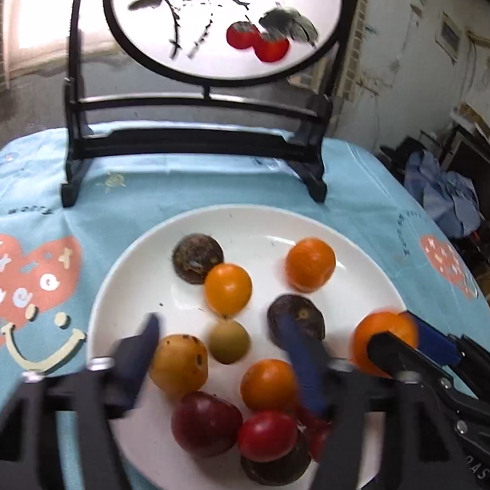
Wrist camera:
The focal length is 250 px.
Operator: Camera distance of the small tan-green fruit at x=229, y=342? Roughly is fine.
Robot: 15 cm
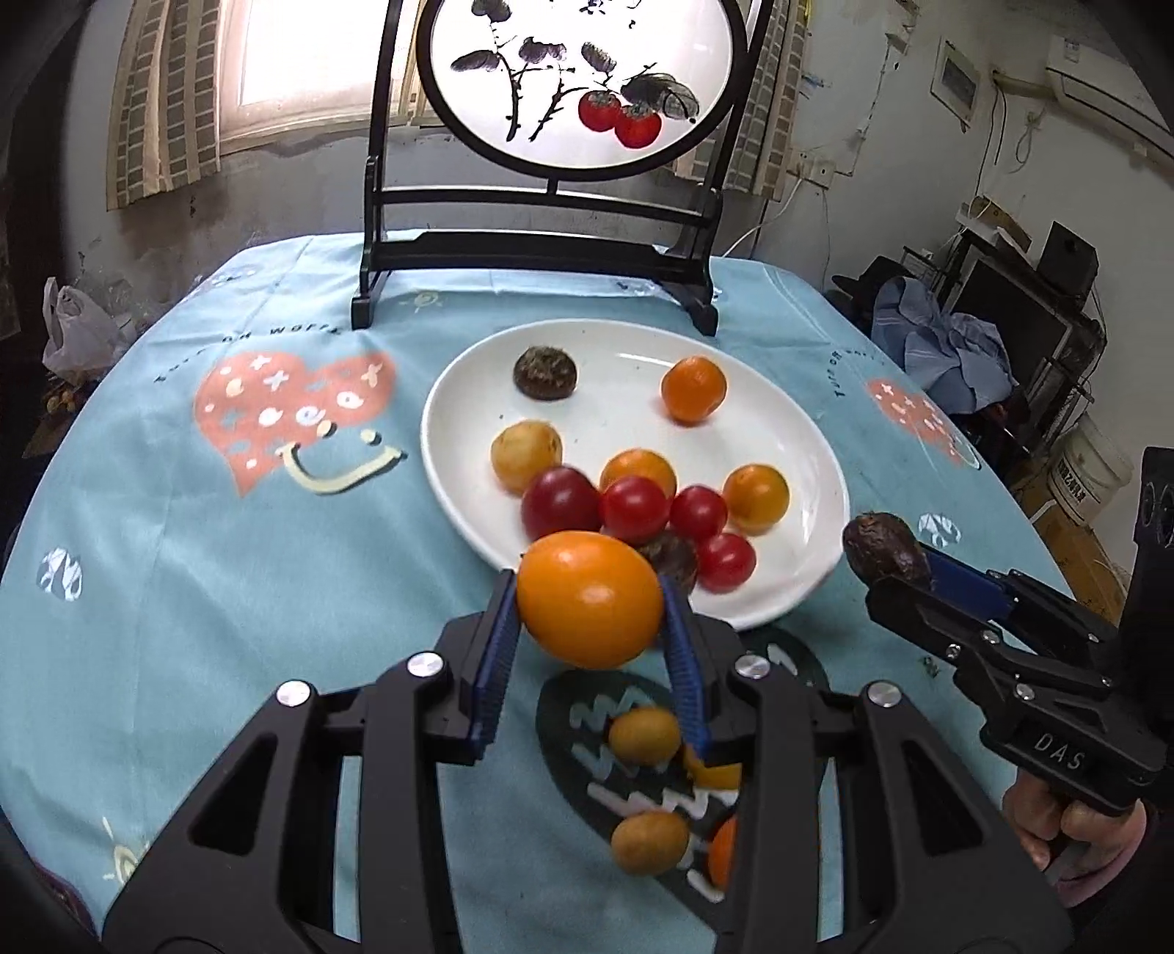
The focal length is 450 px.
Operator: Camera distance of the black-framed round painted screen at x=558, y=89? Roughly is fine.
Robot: 31 cm
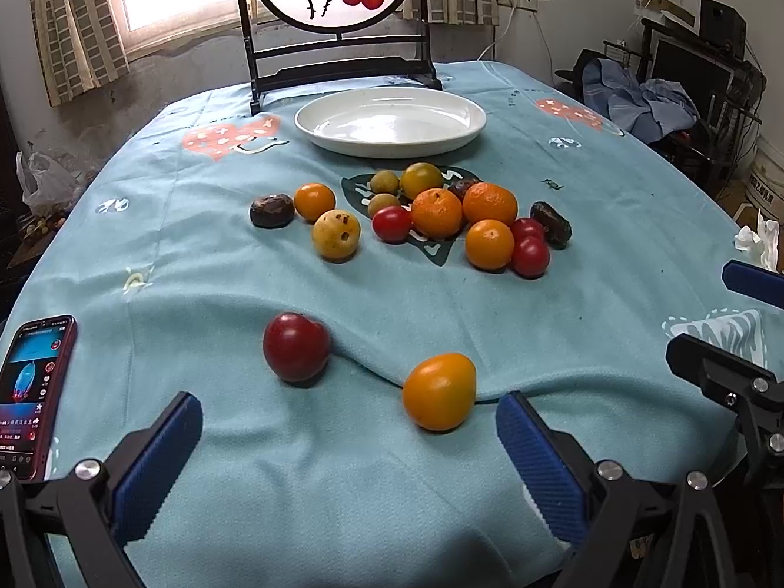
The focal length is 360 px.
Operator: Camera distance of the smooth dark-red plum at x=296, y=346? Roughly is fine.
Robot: 19 cm
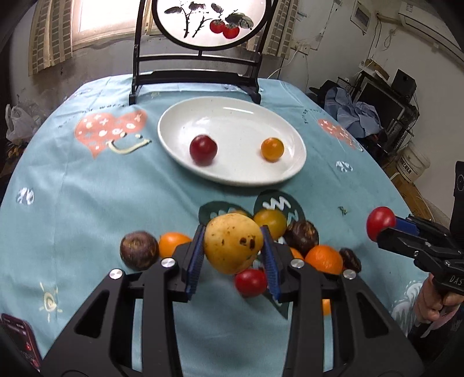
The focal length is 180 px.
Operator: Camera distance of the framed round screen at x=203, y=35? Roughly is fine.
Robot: 34 cm
